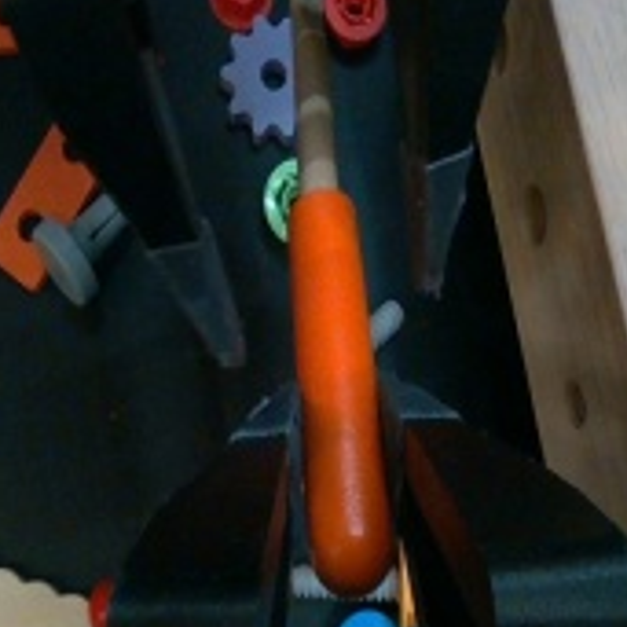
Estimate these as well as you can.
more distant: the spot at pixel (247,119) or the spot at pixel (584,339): spot at pixel (247,119)
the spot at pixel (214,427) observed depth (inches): 10.2
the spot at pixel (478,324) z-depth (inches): 11.0
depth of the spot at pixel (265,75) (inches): 11.8
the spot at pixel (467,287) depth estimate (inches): 11.2
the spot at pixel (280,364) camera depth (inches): 10.6
